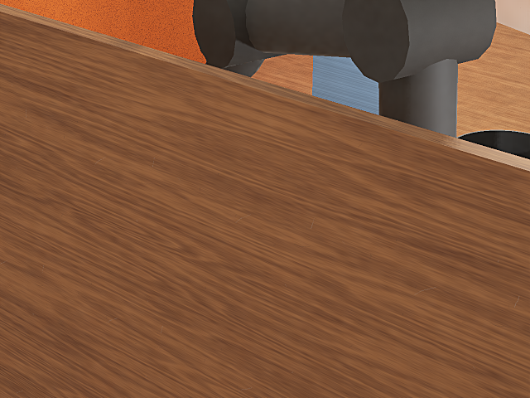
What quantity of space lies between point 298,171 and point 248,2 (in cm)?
26.5

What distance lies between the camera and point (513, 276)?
84.3 centimetres

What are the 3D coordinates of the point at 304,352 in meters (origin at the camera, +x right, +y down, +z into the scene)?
(0.040, 0.155, 1.041)

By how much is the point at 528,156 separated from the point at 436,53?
2.746 feet

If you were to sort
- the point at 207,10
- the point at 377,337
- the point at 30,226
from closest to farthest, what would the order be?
the point at 377,337
the point at 207,10
the point at 30,226

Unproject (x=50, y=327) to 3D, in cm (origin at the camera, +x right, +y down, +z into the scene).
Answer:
(-28.0, 16.8, 134.5)

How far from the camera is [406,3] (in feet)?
2.89

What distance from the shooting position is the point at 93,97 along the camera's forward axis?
1.12 meters

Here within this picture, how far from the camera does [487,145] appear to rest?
1703 millimetres

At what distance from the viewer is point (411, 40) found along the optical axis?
2.902 ft

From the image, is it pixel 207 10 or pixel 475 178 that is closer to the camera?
pixel 475 178

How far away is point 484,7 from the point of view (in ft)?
3.03

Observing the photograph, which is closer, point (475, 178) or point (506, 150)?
point (475, 178)

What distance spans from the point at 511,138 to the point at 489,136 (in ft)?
0.12

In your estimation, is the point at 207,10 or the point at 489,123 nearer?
the point at 207,10

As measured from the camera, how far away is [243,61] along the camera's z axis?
1.17 metres

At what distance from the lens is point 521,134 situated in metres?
1.69

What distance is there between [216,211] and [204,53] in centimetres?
23.3

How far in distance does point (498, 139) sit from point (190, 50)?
302.7 centimetres

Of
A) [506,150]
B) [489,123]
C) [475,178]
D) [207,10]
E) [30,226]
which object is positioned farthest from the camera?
[489,123]

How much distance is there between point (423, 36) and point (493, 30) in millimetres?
85

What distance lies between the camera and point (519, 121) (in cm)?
408.8

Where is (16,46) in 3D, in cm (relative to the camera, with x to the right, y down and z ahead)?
(-28.5, -17.4, 117.9)
